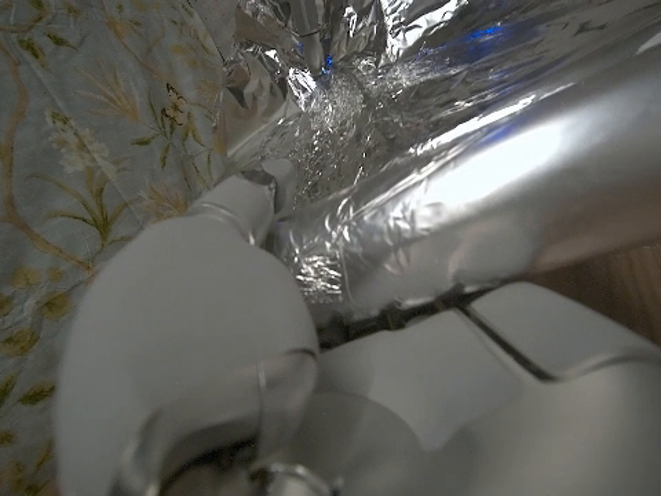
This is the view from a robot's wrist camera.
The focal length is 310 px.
Point <189, 104> vs point <57, 324>: is the first one nearer the camera? (Y/N)
N
For this image, is the camera closer to point <98, 194> or not, when compared with point <174, 68>? (Y/N)
Y
0.9 m: is point <105, 97> farther than that from the camera? (Y/N)
N
Estimate the distance between the camera and point <19, 109>.
Looks like 0.399 m.
